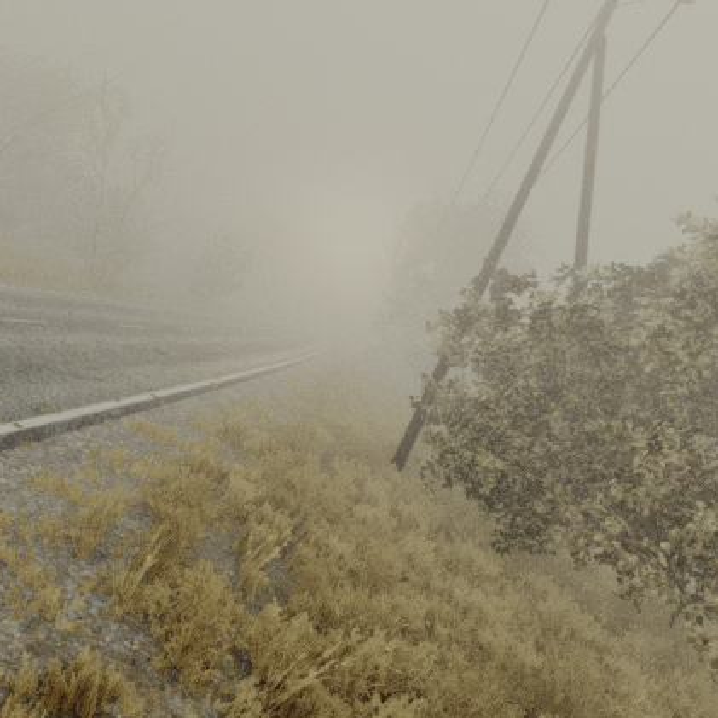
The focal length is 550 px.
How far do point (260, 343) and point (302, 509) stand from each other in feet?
66.4

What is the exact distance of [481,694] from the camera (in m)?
4.72

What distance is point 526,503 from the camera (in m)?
9.12

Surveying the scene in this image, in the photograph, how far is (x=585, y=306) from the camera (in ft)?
29.4

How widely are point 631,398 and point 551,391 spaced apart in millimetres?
1177

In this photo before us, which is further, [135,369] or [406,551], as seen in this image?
[135,369]

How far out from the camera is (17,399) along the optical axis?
22.0 ft

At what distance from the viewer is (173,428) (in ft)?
27.1

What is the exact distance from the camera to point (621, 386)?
9.08 metres

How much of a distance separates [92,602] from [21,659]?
0.78 meters

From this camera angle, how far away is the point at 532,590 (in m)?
8.82

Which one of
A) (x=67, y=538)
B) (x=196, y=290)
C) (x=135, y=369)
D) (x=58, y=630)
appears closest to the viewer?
(x=58, y=630)

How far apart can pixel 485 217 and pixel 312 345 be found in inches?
631

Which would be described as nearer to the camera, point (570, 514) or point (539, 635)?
point (539, 635)

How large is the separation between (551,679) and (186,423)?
649 cm

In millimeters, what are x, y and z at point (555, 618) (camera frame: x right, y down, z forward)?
(2276, 3073, 7247)

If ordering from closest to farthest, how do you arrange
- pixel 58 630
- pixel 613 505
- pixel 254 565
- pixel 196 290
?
1. pixel 58 630
2. pixel 254 565
3. pixel 613 505
4. pixel 196 290

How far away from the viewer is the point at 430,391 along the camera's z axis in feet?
40.6

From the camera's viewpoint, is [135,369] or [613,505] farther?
[135,369]

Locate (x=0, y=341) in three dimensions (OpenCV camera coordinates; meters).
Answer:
(-6.16, -0.29, 8.62)

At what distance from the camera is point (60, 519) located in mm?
4798

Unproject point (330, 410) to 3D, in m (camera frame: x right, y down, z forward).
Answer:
(-0.80, 1.19, 13.41)
